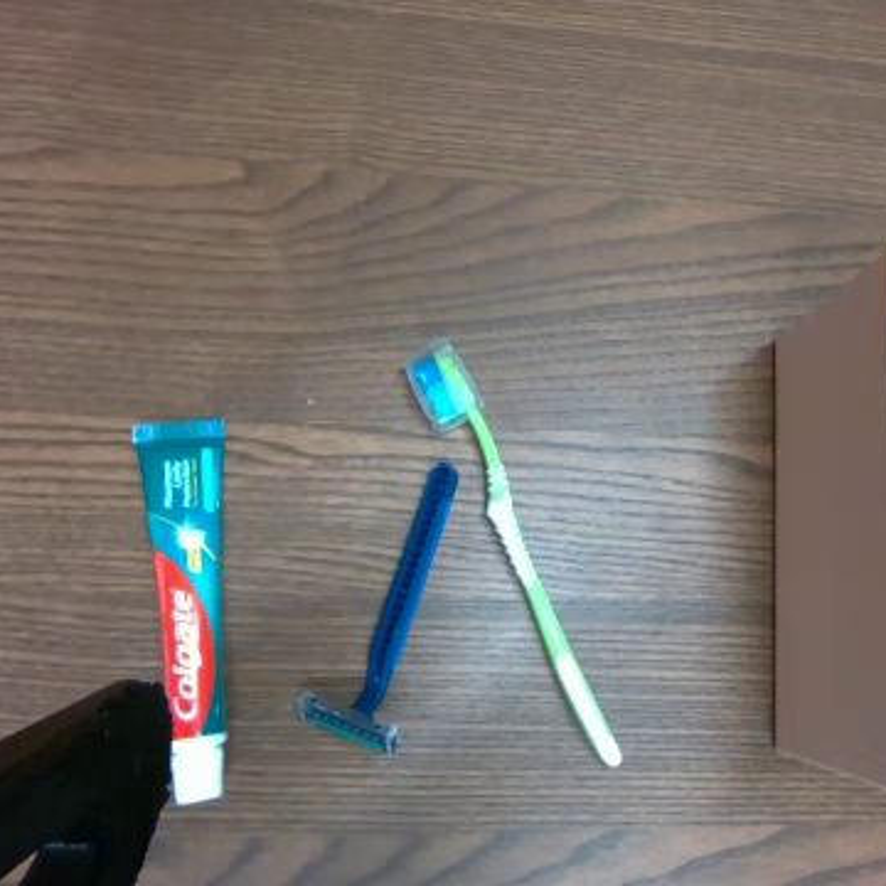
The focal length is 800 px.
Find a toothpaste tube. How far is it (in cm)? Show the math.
Pixel: (180, 446)
Edges: (179, 424), (182, 803)
Size in pixels = √((182 − 179)² + (803 − 424)²) = 379 px
Physical size ≈ 14.3 cm
Distance from the camera = focal length × physical size / size in pixels = 800 × 14.3 / 379 = 30.2 cm
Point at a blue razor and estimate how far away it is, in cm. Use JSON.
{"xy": [350, 722], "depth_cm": 30.9}
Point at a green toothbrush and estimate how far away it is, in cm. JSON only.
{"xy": [436, 372], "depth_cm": 33.8}
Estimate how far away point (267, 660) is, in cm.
31.5
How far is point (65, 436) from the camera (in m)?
0.32
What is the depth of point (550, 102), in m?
0.39
